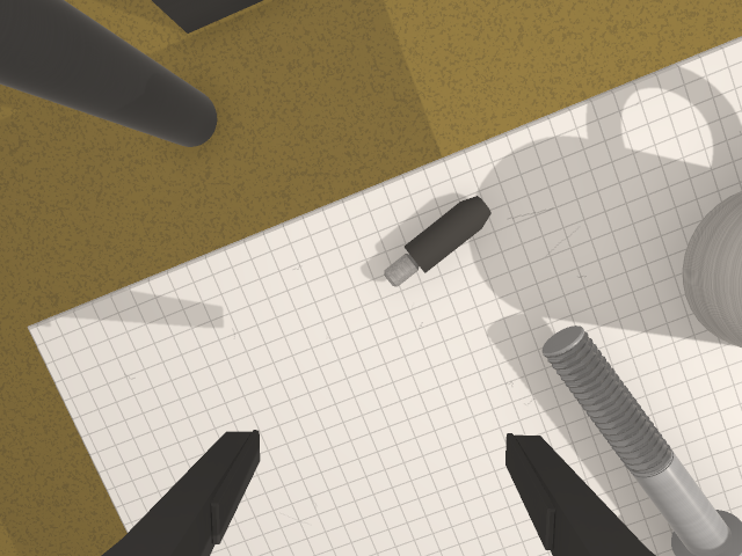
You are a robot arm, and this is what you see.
Between the plug at pixel (439,240) and the bolt at pixel (642,447), which sits closer to the tool tip?
The plug
Sighting down the gripper, is the surface at (580,452) within 5 cm of that line? Answer yes or no.
No
Distance of the surface at (536,159) from the gripper fingertips? No need to be exact.
14 cm
